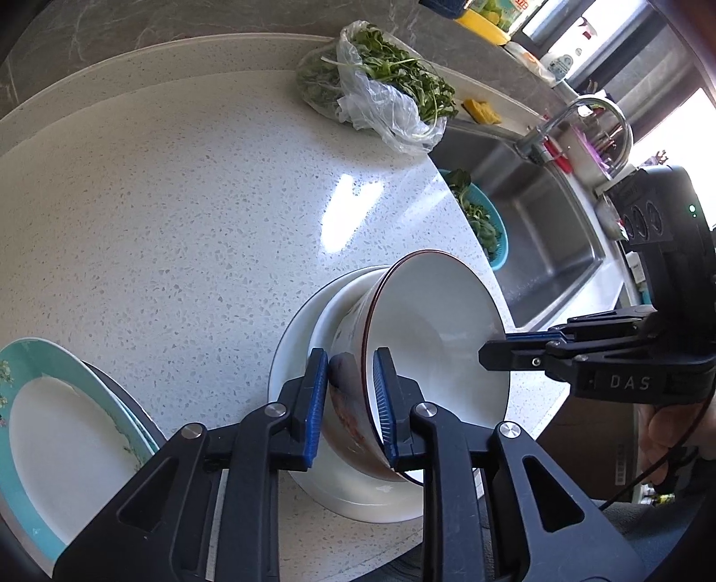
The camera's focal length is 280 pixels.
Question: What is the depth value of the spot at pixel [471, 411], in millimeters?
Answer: 159 mm.

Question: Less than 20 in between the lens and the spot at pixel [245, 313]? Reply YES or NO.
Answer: YES.

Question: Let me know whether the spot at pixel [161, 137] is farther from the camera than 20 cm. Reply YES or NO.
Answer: YES.

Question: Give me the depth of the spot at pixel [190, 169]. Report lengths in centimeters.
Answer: It's roughly 25.9 cm from the lens.

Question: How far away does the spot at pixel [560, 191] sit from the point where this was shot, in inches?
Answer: It's 30.1 in away.

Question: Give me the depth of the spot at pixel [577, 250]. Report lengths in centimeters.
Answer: I'd say 77.2 cm.

